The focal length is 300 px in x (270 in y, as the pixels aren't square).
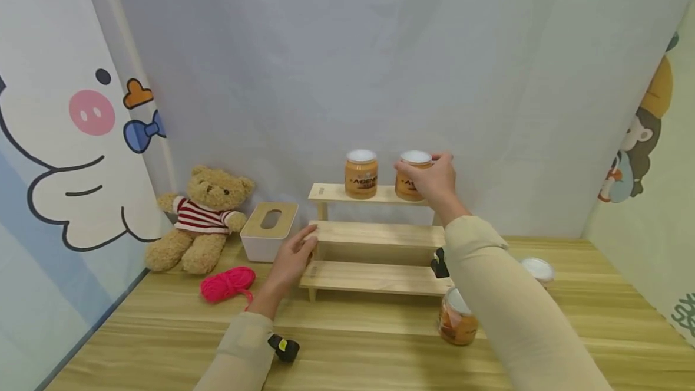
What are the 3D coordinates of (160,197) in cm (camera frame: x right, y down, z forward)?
(-43.9, 0.5, 70.5)

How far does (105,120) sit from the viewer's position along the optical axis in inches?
21.99

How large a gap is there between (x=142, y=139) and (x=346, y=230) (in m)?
0.50

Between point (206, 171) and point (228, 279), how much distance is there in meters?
0.28

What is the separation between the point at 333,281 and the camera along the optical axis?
1.827ft

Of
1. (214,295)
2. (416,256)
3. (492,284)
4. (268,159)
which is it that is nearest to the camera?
(492,284)

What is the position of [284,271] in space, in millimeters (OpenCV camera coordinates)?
(-103, 138, 495)

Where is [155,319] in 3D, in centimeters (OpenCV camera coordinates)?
(-34.7, 24.8, 54.4)

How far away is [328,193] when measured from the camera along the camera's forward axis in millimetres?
619

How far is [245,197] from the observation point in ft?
2.40

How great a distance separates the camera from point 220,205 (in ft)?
2.28

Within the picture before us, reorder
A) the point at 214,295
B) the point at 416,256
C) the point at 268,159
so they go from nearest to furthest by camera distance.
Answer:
the point at 214,295
the point at 416,256
the point at 268,159

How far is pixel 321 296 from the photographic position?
0.58m

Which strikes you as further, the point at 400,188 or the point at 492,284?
the point at 400,188

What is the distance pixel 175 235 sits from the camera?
67.5cm

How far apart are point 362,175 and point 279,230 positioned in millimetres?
240

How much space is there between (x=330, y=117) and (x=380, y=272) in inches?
15.64

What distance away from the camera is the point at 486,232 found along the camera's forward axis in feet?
1.27

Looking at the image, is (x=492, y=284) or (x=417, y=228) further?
(x=417, y=228)

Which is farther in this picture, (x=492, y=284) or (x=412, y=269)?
(x=412, y=269)

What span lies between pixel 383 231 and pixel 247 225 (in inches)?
11.67

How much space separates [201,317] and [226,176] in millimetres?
336

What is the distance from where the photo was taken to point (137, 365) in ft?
1.52
